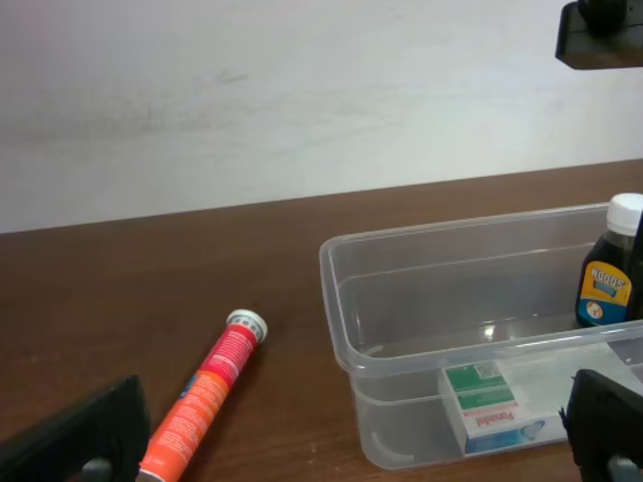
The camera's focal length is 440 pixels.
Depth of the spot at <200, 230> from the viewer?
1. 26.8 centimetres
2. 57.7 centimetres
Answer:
2
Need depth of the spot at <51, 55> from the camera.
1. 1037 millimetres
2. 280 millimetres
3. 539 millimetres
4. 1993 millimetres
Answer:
3
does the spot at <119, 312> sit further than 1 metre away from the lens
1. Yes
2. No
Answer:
2
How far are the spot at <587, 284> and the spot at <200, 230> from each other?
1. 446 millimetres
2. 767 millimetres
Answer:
1
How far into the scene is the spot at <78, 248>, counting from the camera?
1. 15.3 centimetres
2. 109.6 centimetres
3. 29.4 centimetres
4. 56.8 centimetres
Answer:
4
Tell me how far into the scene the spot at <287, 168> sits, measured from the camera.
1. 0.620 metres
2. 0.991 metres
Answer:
1
